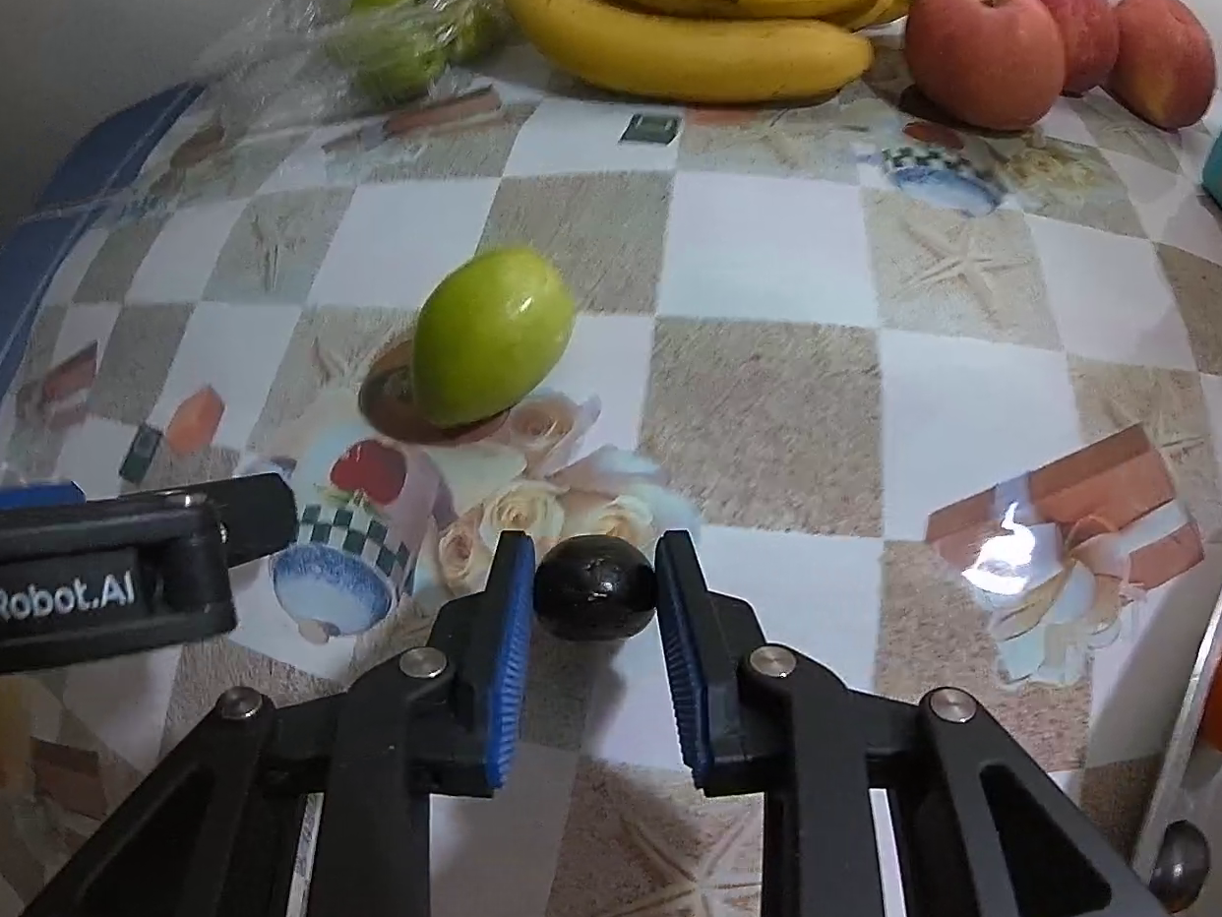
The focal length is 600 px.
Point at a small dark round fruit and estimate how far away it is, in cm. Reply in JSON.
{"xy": [592, 580], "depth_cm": 11.7}
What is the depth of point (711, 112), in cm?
22.5
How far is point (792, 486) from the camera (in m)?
0.148
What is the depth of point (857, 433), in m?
0.150
